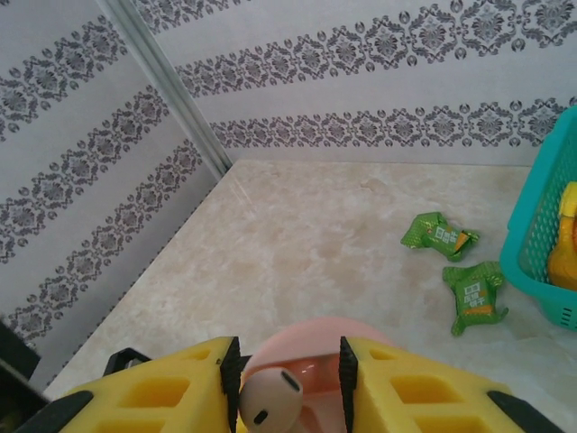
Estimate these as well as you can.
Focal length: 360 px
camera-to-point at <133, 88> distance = 68 cm
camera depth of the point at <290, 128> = 68 cm
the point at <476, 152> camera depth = 52 cm
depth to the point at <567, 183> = 38 cm
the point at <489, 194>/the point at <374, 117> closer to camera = the point at <489, 194>
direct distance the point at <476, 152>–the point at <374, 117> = 16 cm
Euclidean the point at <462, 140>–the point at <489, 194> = 9 cm
